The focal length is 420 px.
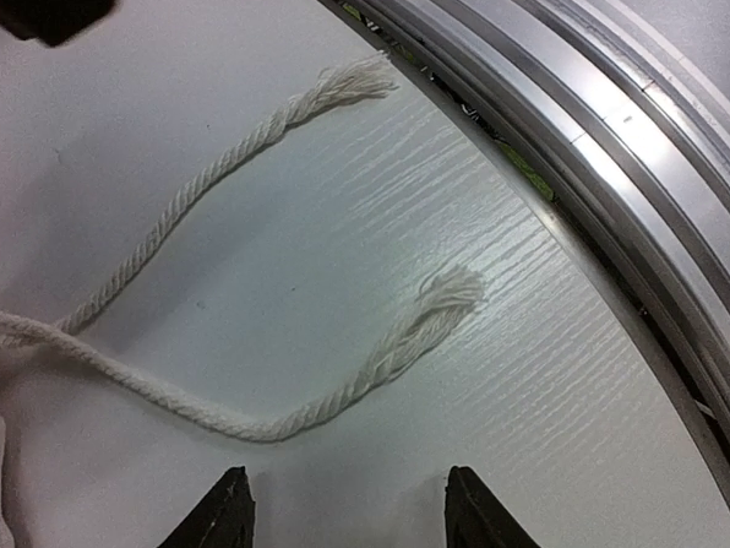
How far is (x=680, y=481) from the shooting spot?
10.0cm

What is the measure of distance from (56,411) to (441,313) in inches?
5.97

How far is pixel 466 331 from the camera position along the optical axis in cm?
12.2

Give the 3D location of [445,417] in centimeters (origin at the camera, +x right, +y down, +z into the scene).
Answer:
(2.4, 4.2, 11.6)

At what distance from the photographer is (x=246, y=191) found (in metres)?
0.143

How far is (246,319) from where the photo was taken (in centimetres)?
13.0

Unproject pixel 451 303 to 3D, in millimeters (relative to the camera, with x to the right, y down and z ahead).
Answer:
(26, 9, 125)

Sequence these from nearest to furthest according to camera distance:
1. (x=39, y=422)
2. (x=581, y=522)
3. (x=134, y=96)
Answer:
(x=581, y=522) → (x=39, y=422) → (x=134, y=96)

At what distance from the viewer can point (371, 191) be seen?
13.7 cm

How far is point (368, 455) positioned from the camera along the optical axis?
11.6 cm

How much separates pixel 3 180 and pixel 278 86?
0.167m

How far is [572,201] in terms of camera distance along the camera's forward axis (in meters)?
0.127

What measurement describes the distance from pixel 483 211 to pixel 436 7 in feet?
0.297

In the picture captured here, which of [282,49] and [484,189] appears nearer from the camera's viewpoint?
[484,189]

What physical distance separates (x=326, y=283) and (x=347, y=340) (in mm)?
19

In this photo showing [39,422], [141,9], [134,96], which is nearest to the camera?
[39,422]

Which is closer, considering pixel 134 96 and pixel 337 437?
pixel 337 437

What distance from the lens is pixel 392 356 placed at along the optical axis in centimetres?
12.3

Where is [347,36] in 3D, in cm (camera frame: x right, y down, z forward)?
(-0.7, -10.1, 15.8)

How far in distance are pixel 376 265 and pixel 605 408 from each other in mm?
86

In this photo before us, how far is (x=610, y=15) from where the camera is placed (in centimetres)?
13.8

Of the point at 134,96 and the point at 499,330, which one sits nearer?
the point at 499,330

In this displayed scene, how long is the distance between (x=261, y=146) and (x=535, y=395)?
0.127 meters
